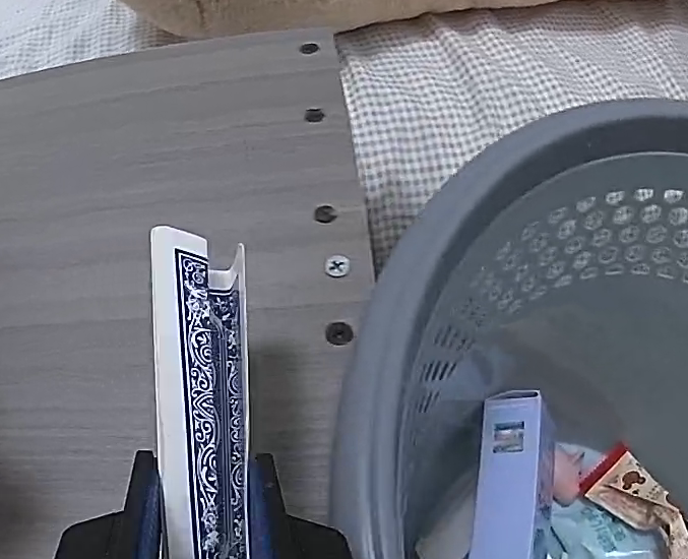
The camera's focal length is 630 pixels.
**Question:** please estimate depth for the spot at pixel 655,247
A: 25.6 cm B: 96.5 cm C: 62.0 cm D: 39.8 cm
**Answer:** A: 25.6 cm

**Question:** Need the camera-distance difference: the spot at pixel 451,40 minus the spot at pixel 120,555.
A: 35.3 cm B: 16.1 cm C: 23.9 cm
**Answer:** A: 35.3 cm

**Question:** what depth is the pale blue box at 503,504 at
A: 28.0 cm B: 61.0 cm C: 12.9 cm D: 5.9 cm
**Answer:** A: 28.0 cm

**Question:** Judging from the image, how far is the pale blue box at 503,504 from the bent playing card at 203,413?
A: 20.8 cm B: 5.7 cm C: 3.0 cm D: 10.9 cm
**Answer:** A: 20.8 cm

**Question:** distance from camera to the bent playing card at 203,413?
A: 12.0 cm B: 20.1 cm
**Answer:** A: 12.0 cm

**Question:** how far is the spot at pixel 536,441 from the spot at pixel 655,247 in real life
A: 15.7 cm B: 22.7 cm C: 10.9 cm D: 32.8 cm
**Answer:** C: 10.9 cm

**Question:** Give me the range from the camera to the spot at pixel 318,335.
A: 33.1 cm B: 58.0 cm C: 10.7 cm D: 18.8 cm
**Answer:** D: 18.8 cm

**Question:** Checking: how far is the spot at pixel 368,134 from my camera right now?
A: 27.7 cm B: 39.3 cm
**Answer:** B: 39.3 cm

